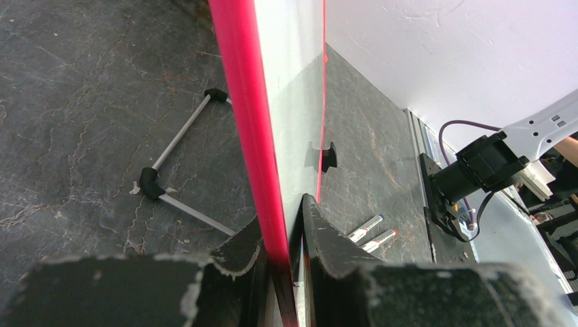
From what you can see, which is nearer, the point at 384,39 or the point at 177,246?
the point at 177,246

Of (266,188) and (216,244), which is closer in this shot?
(266,188)

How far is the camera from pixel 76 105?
0.218m

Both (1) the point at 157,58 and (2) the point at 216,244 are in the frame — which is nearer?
(2) the point at 216,244

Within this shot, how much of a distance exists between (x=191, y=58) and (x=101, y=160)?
17.7cm

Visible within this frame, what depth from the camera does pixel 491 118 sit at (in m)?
0.770

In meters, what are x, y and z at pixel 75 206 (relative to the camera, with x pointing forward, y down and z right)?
(0.180, 0.025, -0.134)

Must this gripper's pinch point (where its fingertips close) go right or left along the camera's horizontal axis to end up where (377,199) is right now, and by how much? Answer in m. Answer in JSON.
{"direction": "right", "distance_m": 0.120}

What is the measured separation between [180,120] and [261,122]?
239 mm

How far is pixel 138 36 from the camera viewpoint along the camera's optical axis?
303 millimetres

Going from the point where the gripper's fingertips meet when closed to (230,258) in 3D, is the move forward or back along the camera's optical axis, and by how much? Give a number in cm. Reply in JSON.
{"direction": "back", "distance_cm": 7.2}

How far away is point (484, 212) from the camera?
0.682 meters

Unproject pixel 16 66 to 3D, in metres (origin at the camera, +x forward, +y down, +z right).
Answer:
(0.207, -0.070, -0.197)

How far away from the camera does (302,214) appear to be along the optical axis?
12.7 cm

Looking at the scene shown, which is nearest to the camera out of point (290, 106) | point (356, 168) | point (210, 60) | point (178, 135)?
point (290, 106)

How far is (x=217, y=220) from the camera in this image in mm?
235

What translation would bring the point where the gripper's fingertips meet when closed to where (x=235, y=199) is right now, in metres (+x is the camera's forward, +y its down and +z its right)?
(0.109, 0.012, -0.049)

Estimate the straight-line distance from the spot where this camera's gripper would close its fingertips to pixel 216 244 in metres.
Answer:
0.102

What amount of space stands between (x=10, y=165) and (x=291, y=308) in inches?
7.31

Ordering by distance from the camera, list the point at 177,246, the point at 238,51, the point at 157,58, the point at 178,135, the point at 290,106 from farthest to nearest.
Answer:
the point at 157,58, the point at 178,135, the point at 177,246, the point at 290,106, the point at 238,51

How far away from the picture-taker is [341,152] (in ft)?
1.409

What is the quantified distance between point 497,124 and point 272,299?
881mm

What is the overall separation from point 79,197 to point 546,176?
1702 millimetres

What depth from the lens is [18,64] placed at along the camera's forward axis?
21.0cm

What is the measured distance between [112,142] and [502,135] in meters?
0.520

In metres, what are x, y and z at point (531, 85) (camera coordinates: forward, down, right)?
(0.704, -0.192, 0.572)

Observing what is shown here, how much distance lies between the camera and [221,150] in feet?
0.925
